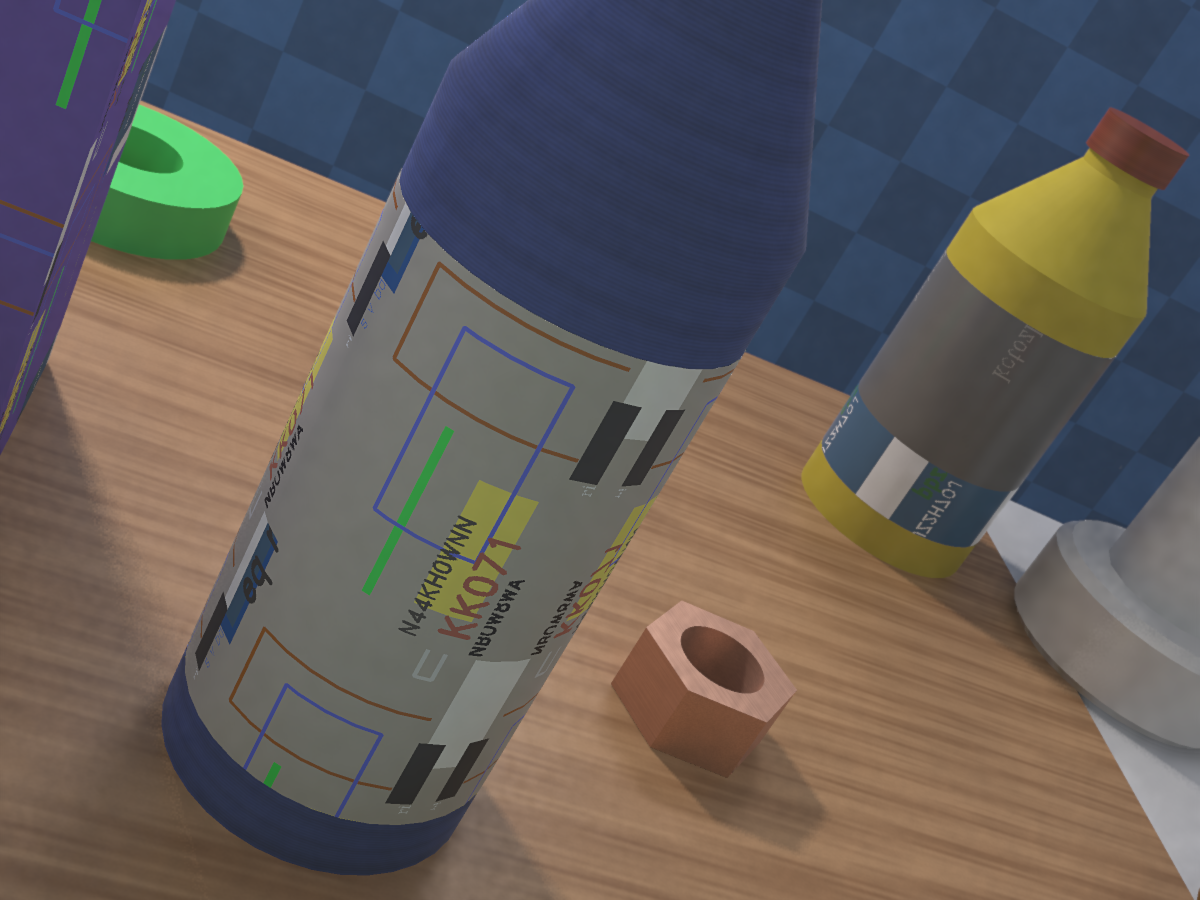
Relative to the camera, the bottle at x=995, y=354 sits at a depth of 48.7 cm.
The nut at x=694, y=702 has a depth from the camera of 36.2 cm.
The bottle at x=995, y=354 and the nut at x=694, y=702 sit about 19.0 cm from each other.
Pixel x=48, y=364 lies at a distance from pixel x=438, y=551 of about 18.1 cm.
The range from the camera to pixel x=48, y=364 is 38.3 cm.
